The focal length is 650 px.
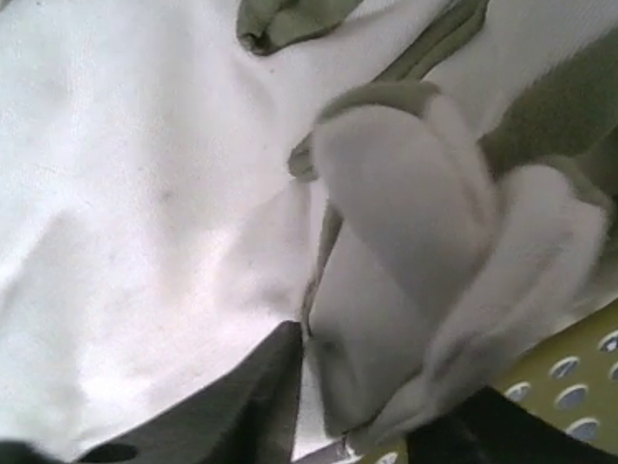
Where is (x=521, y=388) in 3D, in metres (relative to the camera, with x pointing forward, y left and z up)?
(0.149, -0.050, -0.037)

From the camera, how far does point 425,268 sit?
101mm

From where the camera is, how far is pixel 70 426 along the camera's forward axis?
0.640 ft

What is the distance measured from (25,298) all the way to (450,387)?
0.438 feet

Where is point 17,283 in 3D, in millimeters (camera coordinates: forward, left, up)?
(183, 79, -14)

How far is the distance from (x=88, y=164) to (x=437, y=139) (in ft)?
0.307

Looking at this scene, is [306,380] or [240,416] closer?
[240,416]

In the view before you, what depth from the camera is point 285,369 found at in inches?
4.45

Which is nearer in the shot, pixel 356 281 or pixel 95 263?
pixel 356 281

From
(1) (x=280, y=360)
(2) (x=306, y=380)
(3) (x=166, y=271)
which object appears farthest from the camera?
(3) (x=166, y=271)

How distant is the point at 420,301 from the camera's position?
4.10 inches

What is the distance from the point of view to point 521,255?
0.089m

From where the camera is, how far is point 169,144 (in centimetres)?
15.1

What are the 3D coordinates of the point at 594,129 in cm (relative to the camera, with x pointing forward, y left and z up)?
(11.3, -5.1, 1.8)

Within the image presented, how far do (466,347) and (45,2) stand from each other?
0.112m

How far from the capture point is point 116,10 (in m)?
0.139

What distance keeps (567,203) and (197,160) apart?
9.1 centimetres

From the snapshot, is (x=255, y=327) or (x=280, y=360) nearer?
(x=280, y=360)

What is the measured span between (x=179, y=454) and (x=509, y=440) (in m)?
0.040

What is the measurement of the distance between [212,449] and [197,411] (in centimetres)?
1.7

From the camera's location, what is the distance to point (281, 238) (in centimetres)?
15.7

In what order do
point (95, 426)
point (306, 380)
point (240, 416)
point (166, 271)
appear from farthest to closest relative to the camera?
point (95, 426) > point (166, 271) > point (306, 380) > point (240, 416)

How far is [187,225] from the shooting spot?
0.539ft
